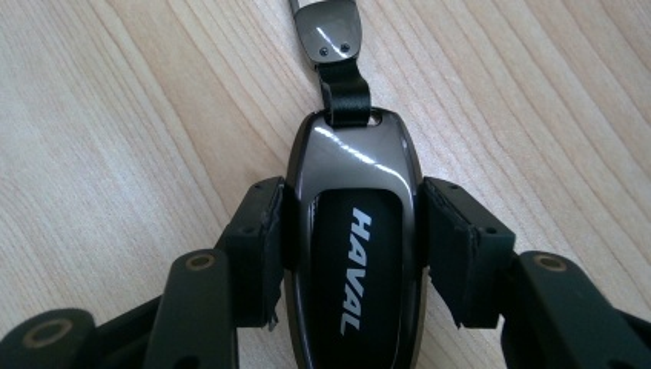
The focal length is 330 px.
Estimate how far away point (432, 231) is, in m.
0.084
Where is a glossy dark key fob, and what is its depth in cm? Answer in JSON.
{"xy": [353, 257], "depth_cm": 8.4}
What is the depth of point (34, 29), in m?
0.114
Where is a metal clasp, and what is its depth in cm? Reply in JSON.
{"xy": [326, 19], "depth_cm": 10.5}
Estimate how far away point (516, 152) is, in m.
0.111
